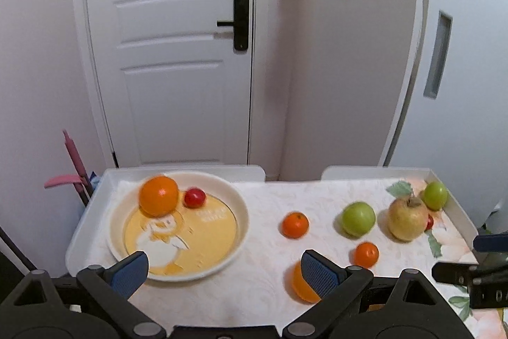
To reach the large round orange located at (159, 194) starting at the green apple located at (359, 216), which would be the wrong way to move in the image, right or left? right
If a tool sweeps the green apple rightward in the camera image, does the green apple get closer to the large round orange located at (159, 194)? no
